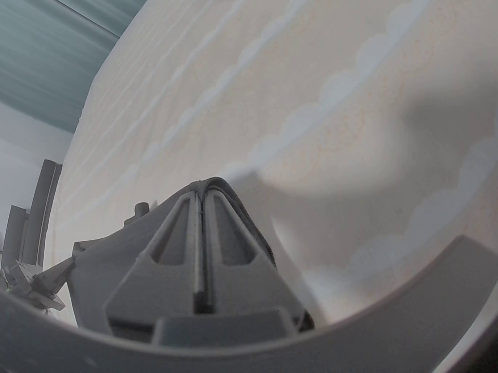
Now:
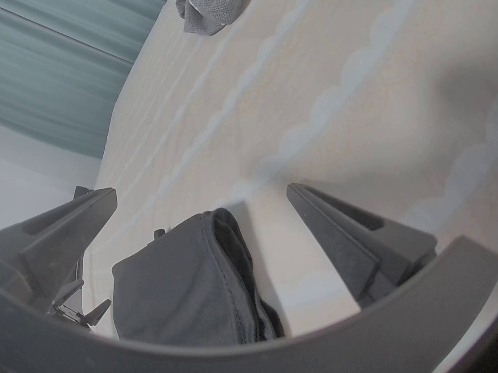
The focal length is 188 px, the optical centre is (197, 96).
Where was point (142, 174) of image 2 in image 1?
[122, 142]
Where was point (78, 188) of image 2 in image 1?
[46, 162]
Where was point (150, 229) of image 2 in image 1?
[129, 204]
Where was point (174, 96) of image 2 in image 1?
[172, 57]
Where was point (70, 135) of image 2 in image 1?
[45, 106]
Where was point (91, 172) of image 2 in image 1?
[62, 146]
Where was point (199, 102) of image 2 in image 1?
[207, 59]
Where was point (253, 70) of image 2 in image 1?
[280, 21]
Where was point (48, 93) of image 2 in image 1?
[28, 58]
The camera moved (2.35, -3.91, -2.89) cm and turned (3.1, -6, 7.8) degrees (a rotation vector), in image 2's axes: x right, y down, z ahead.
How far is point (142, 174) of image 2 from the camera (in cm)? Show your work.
In image 1: (122, 142)
Lens distortion: too large to triangulate
Estimated depth: about 32.5 cm
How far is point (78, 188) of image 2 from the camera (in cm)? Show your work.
In image 1: (46, 162)
Lens distortion: too large to triangulate
Estimated depth: about 196.6 cm
